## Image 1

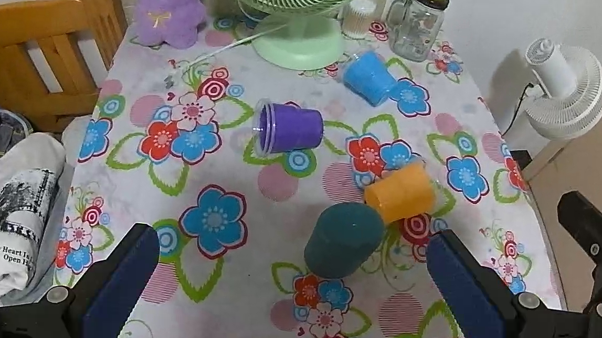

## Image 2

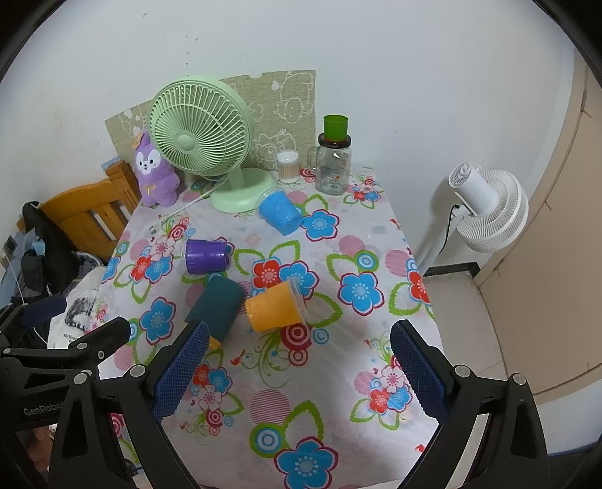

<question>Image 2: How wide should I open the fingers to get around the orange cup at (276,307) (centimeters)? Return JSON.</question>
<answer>{"answer_cm": 6.0}</answer>
